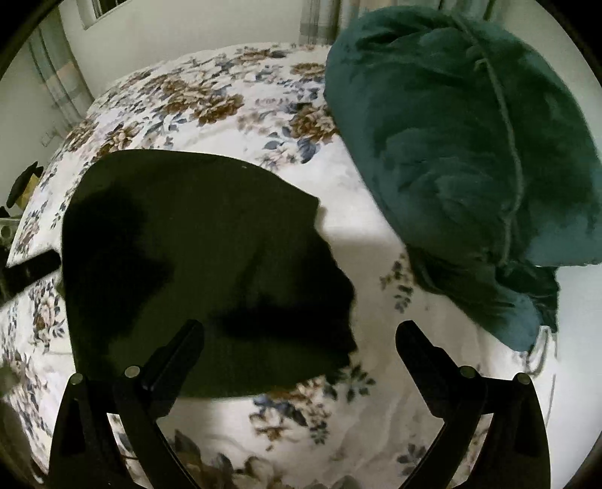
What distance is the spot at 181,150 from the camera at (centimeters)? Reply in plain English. From the lens, the spot at 181,150 is about 27.8 cm away.
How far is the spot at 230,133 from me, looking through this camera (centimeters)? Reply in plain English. In this image, the depth of the spot at 230,133 is roughly 29.5 cm.
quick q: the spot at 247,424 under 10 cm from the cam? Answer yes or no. no
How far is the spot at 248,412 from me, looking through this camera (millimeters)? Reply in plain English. The spot at 248,412 is at a depth of 168 mm.
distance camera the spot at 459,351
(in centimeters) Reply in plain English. The camera sees the spot at 459,351 at a depth of 20.0 cm.
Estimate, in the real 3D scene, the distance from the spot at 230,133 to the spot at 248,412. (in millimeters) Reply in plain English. distance from the spot at 230,133 to the spot at 248,412 is roughly 343 mm
